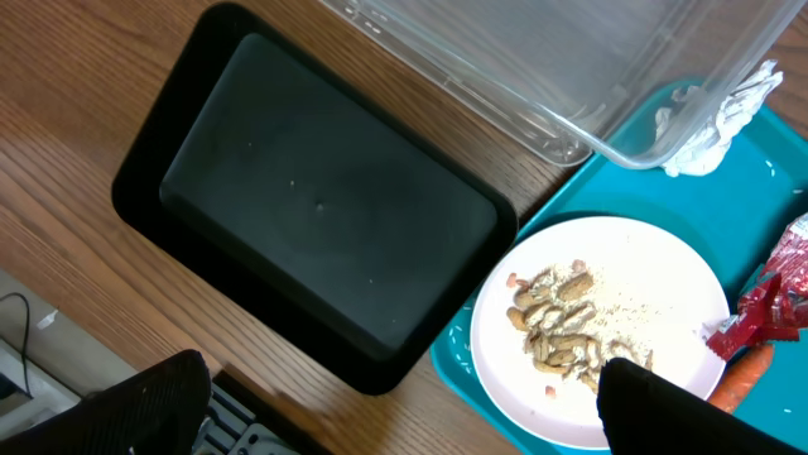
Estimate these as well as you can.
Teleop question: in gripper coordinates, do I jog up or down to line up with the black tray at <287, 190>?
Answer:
Move down.
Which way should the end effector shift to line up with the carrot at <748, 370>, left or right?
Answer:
The carrot at <748, 370>? right.
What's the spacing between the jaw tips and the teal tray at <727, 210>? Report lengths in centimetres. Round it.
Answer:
Roughly 32 cm.
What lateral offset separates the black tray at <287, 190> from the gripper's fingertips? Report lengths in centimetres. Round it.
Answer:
That's 10 cm left.
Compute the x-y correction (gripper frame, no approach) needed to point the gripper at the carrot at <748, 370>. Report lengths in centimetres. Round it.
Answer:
The alignment correction needed for the carrot at <748, 370> in the gripper frame is 26 cm right and 16 cm down.
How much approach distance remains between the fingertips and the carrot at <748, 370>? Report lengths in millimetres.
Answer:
155 mm ahead.
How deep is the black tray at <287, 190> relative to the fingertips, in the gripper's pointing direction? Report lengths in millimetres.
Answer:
245 mm along the approach axis.
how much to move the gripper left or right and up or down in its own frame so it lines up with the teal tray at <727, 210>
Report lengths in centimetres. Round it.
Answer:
It's 24 cm right and 5 cm down in the gripper's frame.
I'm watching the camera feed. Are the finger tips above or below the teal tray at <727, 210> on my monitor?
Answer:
In the photo, the finger tips are below the teal tray at <727, 210>.
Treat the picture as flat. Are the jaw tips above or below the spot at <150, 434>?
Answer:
In the picture, the jaw tips are above the spot at <150, 434>.
